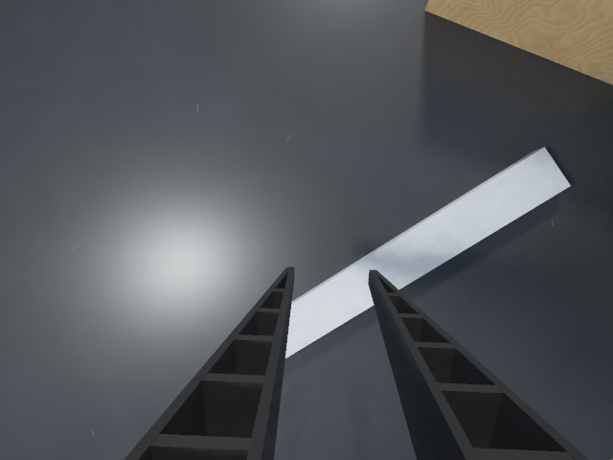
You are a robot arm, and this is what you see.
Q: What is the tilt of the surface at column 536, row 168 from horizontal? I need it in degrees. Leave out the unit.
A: 0
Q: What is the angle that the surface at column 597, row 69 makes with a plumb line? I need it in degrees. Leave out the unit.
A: 0
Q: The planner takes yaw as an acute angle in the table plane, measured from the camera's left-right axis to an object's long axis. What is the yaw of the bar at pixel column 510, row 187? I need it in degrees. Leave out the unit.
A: 33
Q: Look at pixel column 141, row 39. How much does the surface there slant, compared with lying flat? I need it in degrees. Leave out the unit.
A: 0
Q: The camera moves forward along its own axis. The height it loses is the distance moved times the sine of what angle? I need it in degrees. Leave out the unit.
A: 85
